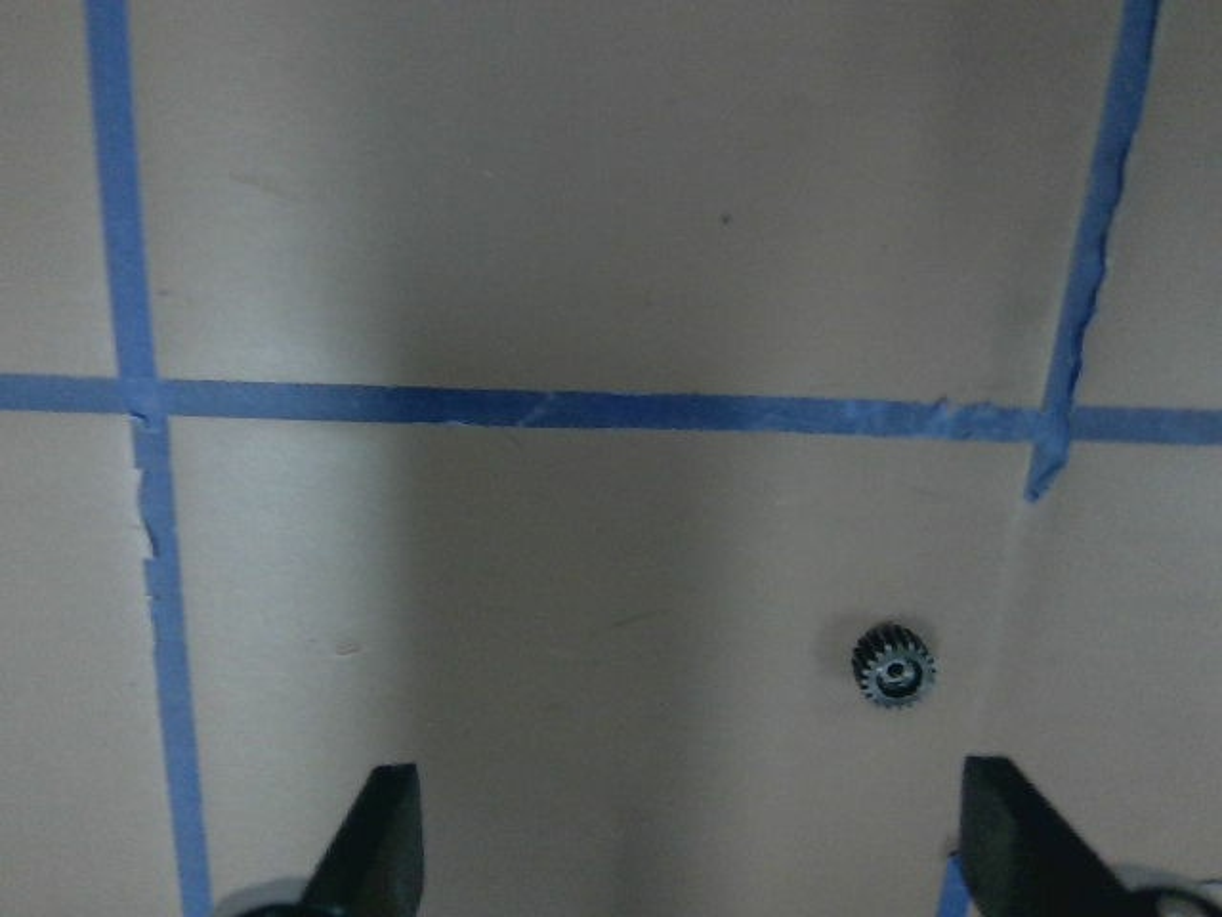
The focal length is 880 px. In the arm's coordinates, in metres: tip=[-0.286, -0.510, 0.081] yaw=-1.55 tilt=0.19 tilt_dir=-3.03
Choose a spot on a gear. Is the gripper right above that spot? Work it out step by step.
Gear: at (892, 660)
Going straight down, the gripper lands at: (655, 580)
Gap right in the image ≈ 0.067 m
Gap up in the image ≈ -0.025 m
Image right, in the arm's axes = (cos(yaw), sin(yaw)) = (cos(-1.55), sin(-1.55)) = (0.021, -1.000)
Image up, in the arm's axes = (-sin(yaw), cos(yaw)) = (1.000, 0.021)
Move = gap right * image right + gap up * image up = 0.067 * (0.021, -1.000) + (-0.025) * (1.000, 0.021) = (-0.024, -0.068) m
Goal = tip + move = (-0.286, -0.510) + (-0.024, -0.068) = (-0.310, -0.578) m
Length of the move = sqrt((-0.024)^2 + (-0.068)^2) = 0.072 m
Lined up (within 0.02 m)? 0.072 >= 0.02, so no
